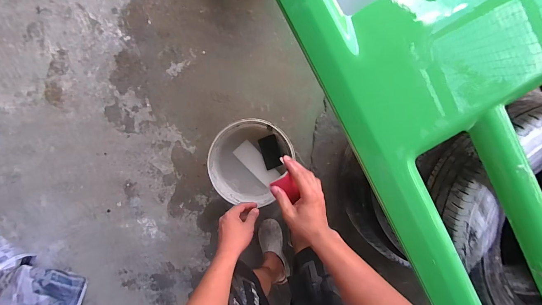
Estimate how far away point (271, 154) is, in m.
1.083
